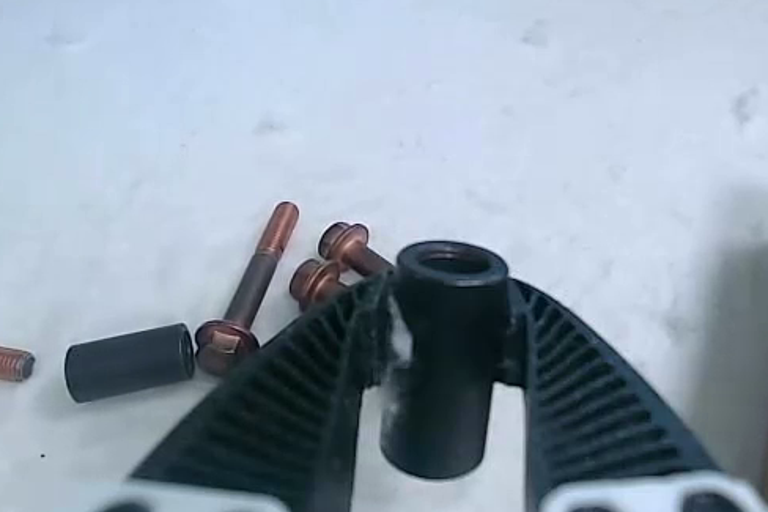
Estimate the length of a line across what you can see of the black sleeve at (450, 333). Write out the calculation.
Physical size: about 4.4 cm
Edges: (439, 479), (457, 243)
Apparent size = sqrt((457 - 439)^2 + (479 - 243)^2) = 237 px
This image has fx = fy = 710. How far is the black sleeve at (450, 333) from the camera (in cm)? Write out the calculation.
Distance from the camera = focal length * physical size / apparent size = 710 * 4.4 / 237 = 13.2 cm
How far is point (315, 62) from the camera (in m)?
0.36
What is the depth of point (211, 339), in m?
0.22
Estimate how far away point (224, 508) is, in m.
0.07
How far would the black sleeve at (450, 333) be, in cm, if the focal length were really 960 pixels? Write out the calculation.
Distance from the camera = focal length * physical size / apparent size = 960 * 4.4 / 237 = 17.8 cm
